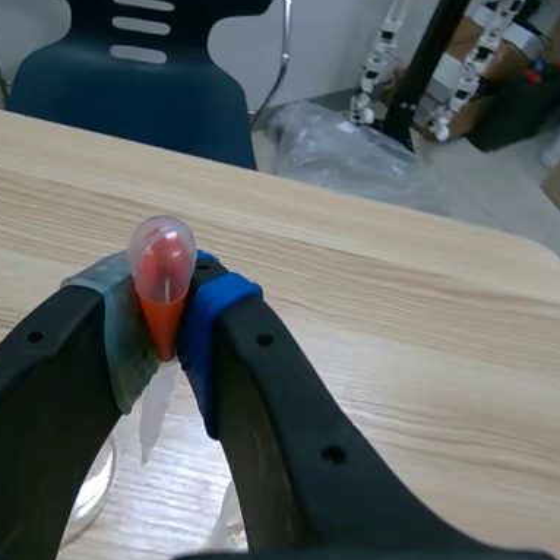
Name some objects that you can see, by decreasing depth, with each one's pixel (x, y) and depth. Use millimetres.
1. cardboard box: [464, 122], 1831 mm
2. cardboard box: [531, 44], 1715 mm
3. cardboard box: [508, 60], 1708 mm
4. clear plastic bag: [318, 145], 1597 mm
5. clear plastic container: [92, 494], 307 mm

